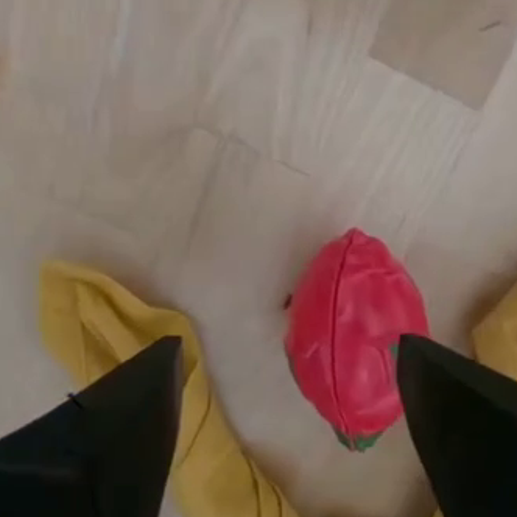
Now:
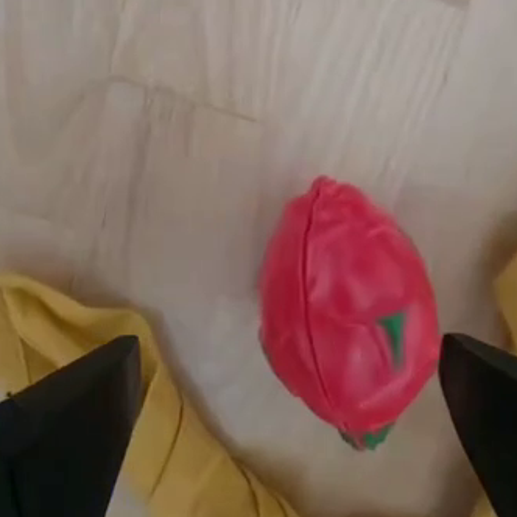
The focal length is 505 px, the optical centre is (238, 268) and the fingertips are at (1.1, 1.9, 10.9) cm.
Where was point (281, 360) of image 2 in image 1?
[302, 368]
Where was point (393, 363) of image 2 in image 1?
[391, 381]
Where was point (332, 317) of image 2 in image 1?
[351, 341]
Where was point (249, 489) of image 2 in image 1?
[252, 478]
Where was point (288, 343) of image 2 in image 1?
[313, 356]
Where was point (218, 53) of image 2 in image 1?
[284, 118]
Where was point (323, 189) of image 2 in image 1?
[355, 238]
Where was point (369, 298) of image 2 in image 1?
[382, 329]
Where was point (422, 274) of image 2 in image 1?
[423, 316]
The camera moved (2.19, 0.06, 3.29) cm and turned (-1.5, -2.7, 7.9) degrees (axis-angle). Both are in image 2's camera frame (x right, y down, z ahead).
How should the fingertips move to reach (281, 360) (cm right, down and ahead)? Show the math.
In image 1: (302, 368)
Lens distortion: small
With the camera's turn undone = (302, 368) rotated by (1.5, 2.7, -7.9) degrees = (338, 344)
Parallax in x = 338 − 281 = 57 px
Pixels from centre = 338 − 238 = 100 px
Depth = (focal length × move right − pixels from centre × move ahead) / parallax = (505 × 2.19 − 100 × 3.29) / 57 = (1105.95 − 329) / 57 = 776.95 / 57 = 13.6 cm
Right of the camera = (x − centre x) × depth / focal length = (281 − 238) × 13.6 / 505 = 1.2 cm
Down from the camera = (y − centre y) × depth / focal length = (360 − 268) × 13.6 / 505 = 2.5 cm
Offset = (right, down, depth) − fingertips = (1.2, 2.5, 13.6) − (1.1, 1.9, 10.9) = (0.1, 0.6, 2.7) cm
Would closing now pinch that exact spot? no
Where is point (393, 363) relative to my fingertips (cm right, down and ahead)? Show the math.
In image 1: (391, 381)
Lens distortion: small
With the camera's turn undone = (391, 381) rotated by (1.5, 2.7, -7.9) degrees = (430, 345)
Parallax in x = 430 − 393 = 37 px
Pixels from centre = 430 − 238 = 192 px
Depth = (focal length × move right − pixels from centre × move ahead) / parallax = (505 × 2.19 − 192 × 3.29) / 37 = (1105.95 − 631.68) / 37 = 474.27 / 37 = 12.8 cm
Right of the camera = (x − centre x) × depth / focal length = (393 − 238) × 12.8 / 505 = 3.9 cm
Down from the camera = (y − centre y) × depth / focal length = (363 − 268) × 12.8 / 505 = 2.4 cm
Offset = (right, down, depth) − fingertips = (3.9, 2.4, 12.8) − (1.1, 1.9, 10.9) = (2.8, 0.5, 1.9) cm
Would closing now pinch that exact spot? no
